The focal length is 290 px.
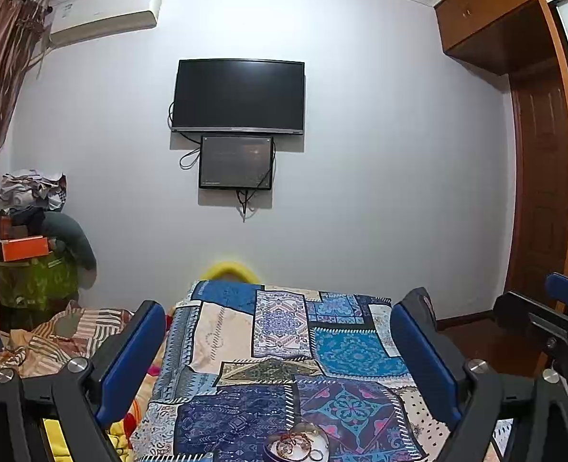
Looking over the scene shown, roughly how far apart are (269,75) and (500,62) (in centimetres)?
178.5

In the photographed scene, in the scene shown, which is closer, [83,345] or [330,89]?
[83,345]

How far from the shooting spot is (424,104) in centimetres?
166.9

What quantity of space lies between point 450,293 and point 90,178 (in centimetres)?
256.4

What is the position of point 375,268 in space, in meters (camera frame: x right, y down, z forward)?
(0.572, 0.233, 1.774)

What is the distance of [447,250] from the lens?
1.825 meters

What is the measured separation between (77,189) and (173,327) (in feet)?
4.382

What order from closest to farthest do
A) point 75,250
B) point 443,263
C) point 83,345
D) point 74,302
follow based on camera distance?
point 83,345 → point 75,250 → point 74,302 → point 443,263

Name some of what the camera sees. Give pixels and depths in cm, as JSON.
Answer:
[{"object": "bed", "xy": [230, 346], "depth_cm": 75.9}, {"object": "heart-shaped tin", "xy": [297, 453], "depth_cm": 33.8}]

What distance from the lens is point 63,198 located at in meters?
1.453

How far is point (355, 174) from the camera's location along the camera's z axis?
167.8 centimetres

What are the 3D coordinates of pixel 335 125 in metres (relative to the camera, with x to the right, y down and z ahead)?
(0.305, -0.619, 1.629)

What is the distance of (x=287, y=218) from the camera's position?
5.485 feet

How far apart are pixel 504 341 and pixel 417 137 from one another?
160.9 centimetres

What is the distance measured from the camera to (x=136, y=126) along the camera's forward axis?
150.4 centimetres

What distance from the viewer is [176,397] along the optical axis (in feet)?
1.600

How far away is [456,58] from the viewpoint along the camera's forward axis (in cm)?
165.6

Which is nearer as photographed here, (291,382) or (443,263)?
(291,382)
